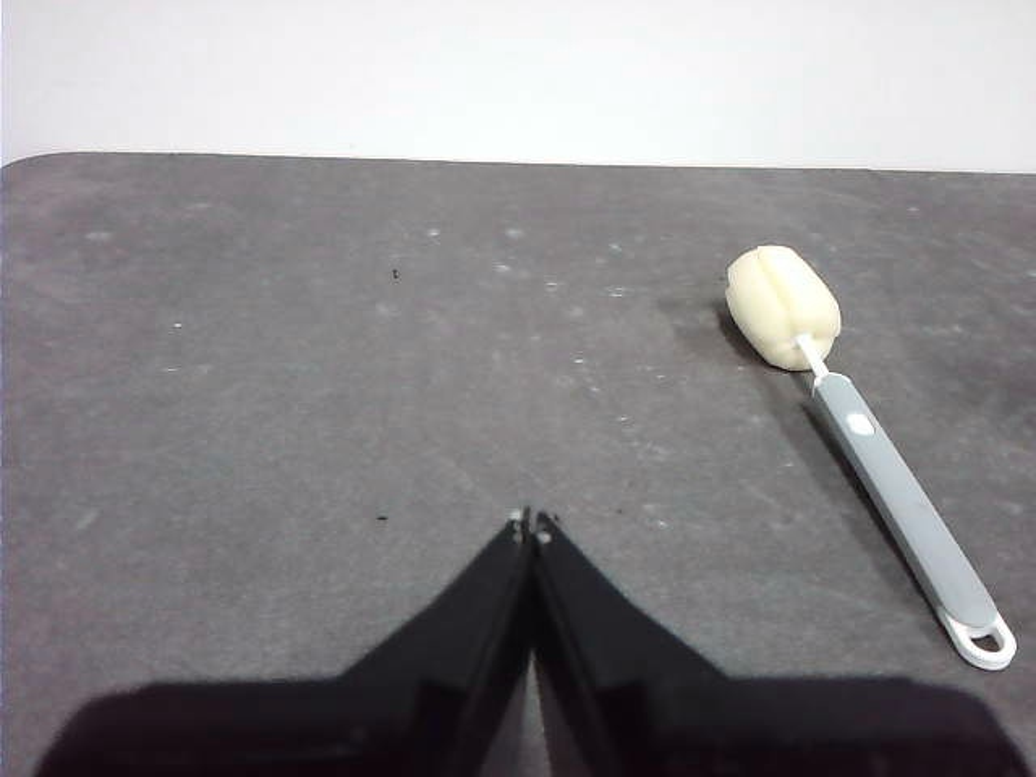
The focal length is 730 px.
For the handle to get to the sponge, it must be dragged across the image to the left.
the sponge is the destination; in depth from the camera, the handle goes farther
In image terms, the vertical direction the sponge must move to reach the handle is down.
